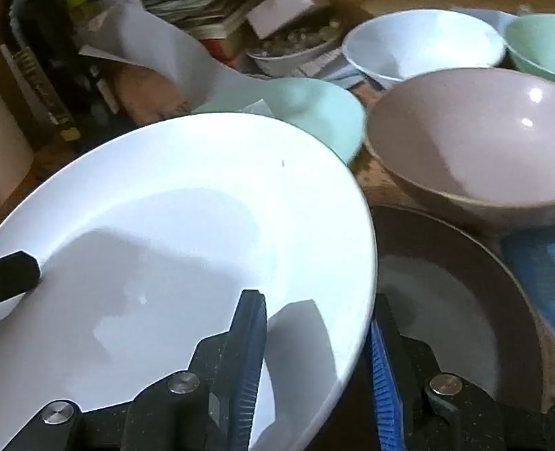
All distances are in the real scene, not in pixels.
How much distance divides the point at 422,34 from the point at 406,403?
39.5cm

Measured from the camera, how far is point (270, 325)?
0.131 m

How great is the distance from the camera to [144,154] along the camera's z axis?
19.4cm

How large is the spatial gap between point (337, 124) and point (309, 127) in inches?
1.14

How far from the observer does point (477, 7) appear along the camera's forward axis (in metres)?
0.375

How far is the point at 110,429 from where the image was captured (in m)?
0.073

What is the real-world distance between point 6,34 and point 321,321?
0.409 metres

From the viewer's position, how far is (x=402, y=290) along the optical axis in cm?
20.7

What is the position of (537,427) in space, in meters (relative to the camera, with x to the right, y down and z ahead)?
(0.051, 0.042, 0.065)

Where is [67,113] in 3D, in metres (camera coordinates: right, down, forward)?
(-0.215, -0.109, 0.373)

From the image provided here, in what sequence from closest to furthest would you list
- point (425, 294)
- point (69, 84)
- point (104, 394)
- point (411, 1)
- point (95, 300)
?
point (104, 394) < point (95, 300) < point (425, 294) < point (69, 84) < point (411, 1)

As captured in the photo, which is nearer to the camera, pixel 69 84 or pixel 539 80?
pixel 539 80

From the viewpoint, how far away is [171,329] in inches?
5.73

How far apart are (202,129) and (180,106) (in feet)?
0.777

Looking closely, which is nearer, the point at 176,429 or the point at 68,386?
the point at 176,429

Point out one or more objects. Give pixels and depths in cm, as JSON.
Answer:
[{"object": "dark plate", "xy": [455, 331], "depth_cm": 18.2}]

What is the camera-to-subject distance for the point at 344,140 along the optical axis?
0.320m

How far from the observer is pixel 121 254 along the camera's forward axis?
0.175 m
